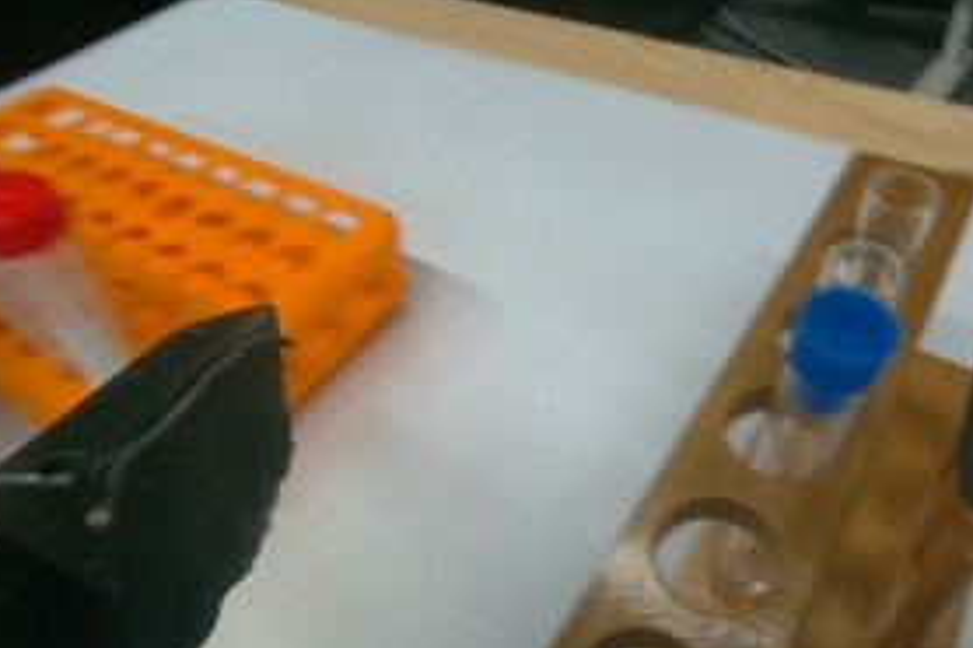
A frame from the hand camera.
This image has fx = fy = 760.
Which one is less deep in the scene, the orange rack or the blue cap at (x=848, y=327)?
The blue cap.
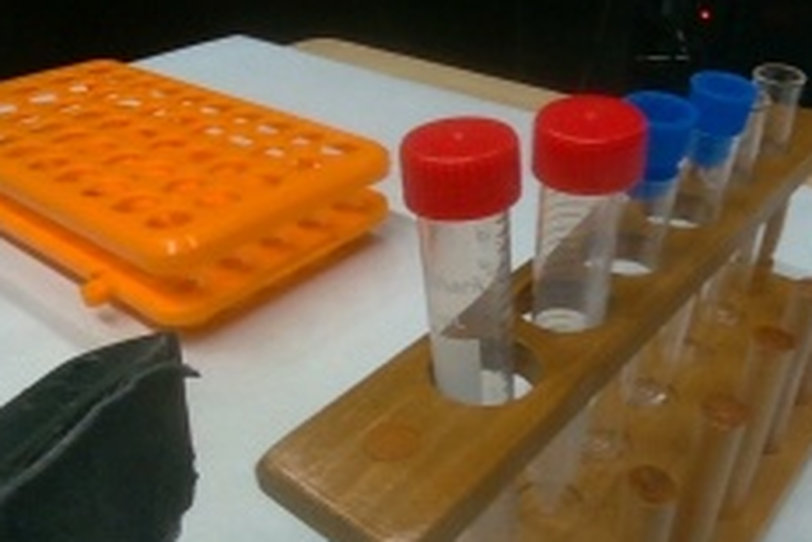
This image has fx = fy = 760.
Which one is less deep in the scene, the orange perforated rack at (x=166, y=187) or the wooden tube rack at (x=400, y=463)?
The wooden tube rack.
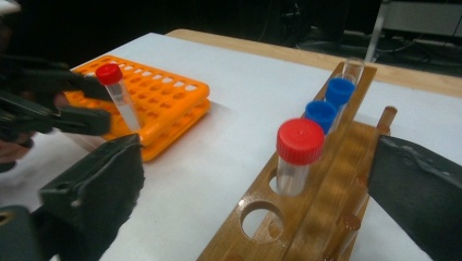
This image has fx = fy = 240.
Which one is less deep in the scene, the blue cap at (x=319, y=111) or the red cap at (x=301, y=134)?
The red cap.
